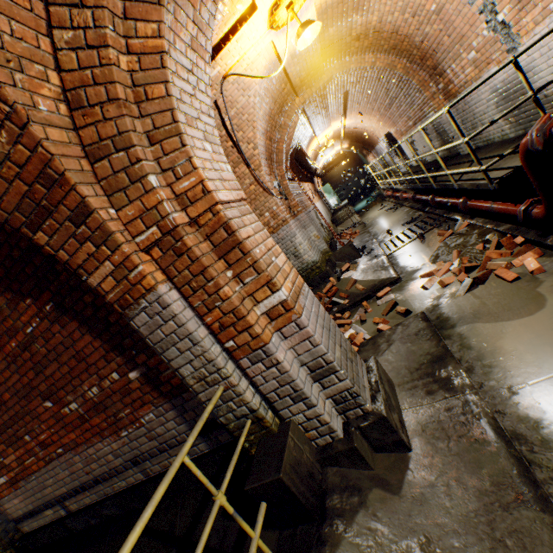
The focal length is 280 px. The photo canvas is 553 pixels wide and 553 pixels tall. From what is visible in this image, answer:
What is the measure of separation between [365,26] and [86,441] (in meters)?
8.33

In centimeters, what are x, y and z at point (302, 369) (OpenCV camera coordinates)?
(22, 79, 235)

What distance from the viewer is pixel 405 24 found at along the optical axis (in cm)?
532

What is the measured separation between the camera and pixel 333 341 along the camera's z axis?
2.49m

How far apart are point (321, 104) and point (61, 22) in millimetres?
8914

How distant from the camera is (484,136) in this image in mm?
6180

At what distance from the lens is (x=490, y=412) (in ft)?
7.13

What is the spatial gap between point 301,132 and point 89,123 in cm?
979

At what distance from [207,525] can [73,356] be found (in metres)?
2.17

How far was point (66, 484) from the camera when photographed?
356 cm

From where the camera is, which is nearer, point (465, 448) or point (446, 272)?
point (465, 448)

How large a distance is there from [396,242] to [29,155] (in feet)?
25.8

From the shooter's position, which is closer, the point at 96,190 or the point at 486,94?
the point at 96,190

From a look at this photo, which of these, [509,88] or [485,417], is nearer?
[485,417]

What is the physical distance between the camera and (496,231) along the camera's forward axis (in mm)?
4621

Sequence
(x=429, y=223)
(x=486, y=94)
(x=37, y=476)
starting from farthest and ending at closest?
1. (x=429, y=223)
2. (x=486, y=94)
3. (x=37, y=476)

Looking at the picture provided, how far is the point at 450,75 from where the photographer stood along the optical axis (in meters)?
5.82

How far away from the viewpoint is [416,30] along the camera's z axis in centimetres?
538

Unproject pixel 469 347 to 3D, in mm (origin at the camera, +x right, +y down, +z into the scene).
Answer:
(2105, 777, 3014)

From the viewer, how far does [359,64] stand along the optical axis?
6.86 m

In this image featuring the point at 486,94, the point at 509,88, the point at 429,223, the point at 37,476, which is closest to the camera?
the point at 37,476

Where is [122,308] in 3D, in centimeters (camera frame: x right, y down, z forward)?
(-124, 26, 222)

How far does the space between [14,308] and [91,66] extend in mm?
2438
